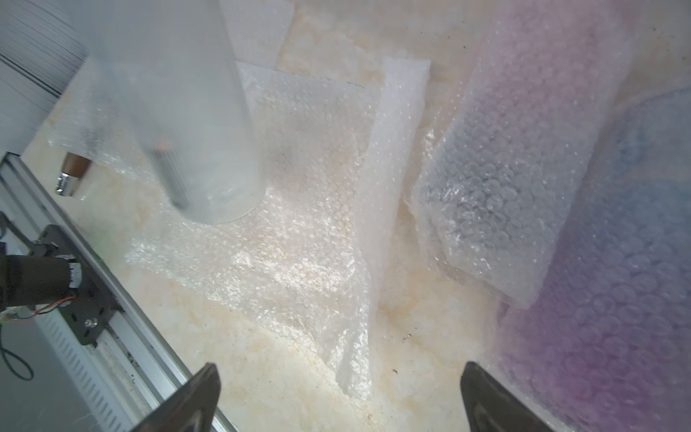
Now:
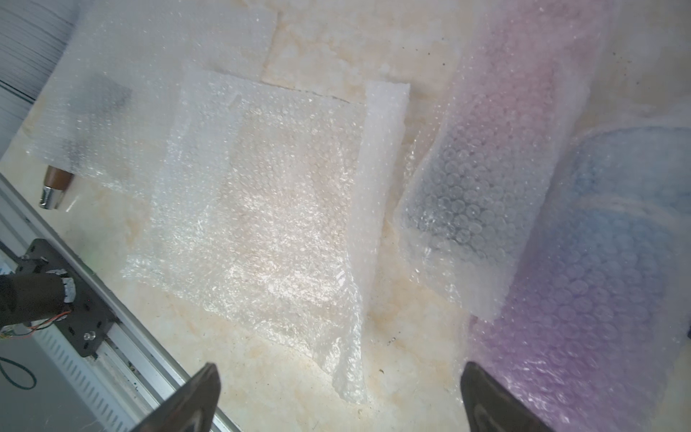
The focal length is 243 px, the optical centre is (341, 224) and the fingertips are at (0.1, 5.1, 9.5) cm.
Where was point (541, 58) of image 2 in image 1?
[580, 12]
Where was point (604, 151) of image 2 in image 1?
[657, 115]
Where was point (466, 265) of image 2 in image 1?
[499, 235]
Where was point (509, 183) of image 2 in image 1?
[547, 145]
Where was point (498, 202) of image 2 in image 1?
[535, 165]
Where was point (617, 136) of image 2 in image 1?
[673, 97]
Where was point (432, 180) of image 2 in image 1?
[456, 147]
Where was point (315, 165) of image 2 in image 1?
[328, 149]
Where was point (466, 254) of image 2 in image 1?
[498, 223]
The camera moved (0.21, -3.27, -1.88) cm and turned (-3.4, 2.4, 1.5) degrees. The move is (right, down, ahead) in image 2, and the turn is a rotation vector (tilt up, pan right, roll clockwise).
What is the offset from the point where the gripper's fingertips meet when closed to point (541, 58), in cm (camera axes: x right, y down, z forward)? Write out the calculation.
In image 1: (580, 12)
Lens distortion: small
With the camera's turn undone = (580, 12) rotated by (3.4, -2.4, -1.5) degrees = (567, -12)
Parallax in y = -12 − 58 = -70 px
Pixels from centre = -12 − 224 = -236 px
Depth = (focal length × move down − pixels from centre × move ahead) / parallax = (243 × (-3.27) − (-236) × (-1.88)) / (-70) = (-794.61 − 443.68) / (-70) = -1238.29 / (-70) = 17.7 cm
Right of the camera ≈ 14.6 cm
Down from the camera ≈ -11.3 cm
Offset = (right, down, depth) − fingertips = (14.6, -11.3, 17.7) − (0.1, 5.1, 9.5) = (14.5, -16.4, 8.2) cm
Between the fingers? no
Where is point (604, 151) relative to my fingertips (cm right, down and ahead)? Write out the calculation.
In image 1: (657, 115)
Lens distortion: small
With the camera's turn undone = (657, 115) rotated by (3.4, -2.4, -1.5) degrees = (636, 95)
Parallax in y = 95 − 151 = -56 px
Pixels from centre = 95 − 224 = -129 px
Depth = (focal length × move down − pixels from centre × move ahead) / parallax = (243 × (-3.27) − (-129) × (-1.88)) / (-56) = (-794.61 − 242.52) / (-56) = -1037.13 / (-56) = 18.5 cm
Right of the camera ≈ 20.1 cm
Down from the camera ≈ -5.3 cm
Offset = (right, down, depth) − fingertips = (20.1, -5.3, 18.5) − (0.1, 5.1, 9.5) = (20.0, -10.4, 9.0) cm
Between the fingers? no
